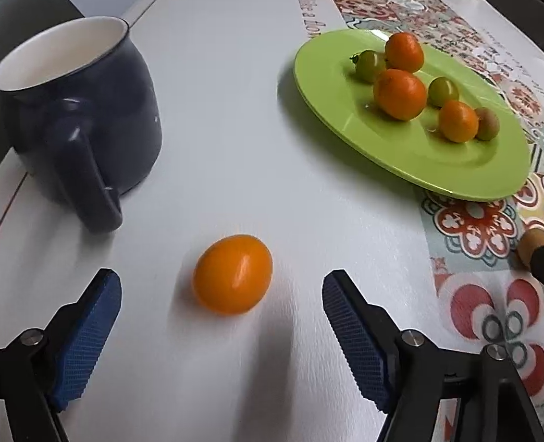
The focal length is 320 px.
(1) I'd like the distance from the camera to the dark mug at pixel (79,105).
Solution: Looks like 11.0 cm.
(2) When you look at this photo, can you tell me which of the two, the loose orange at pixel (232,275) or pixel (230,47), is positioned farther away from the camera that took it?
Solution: Pixel (230,47) sits farther back.
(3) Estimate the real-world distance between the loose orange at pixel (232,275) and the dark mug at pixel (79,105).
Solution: About 9.5 cm.
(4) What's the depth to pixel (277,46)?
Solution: 28.3 cm, roughly.
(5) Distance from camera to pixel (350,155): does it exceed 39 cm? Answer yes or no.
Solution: No.
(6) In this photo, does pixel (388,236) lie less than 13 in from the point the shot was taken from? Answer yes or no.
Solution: Yes.
